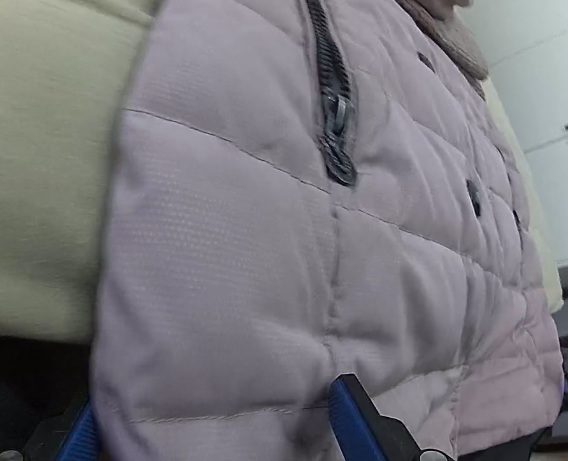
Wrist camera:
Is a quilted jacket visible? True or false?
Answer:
True
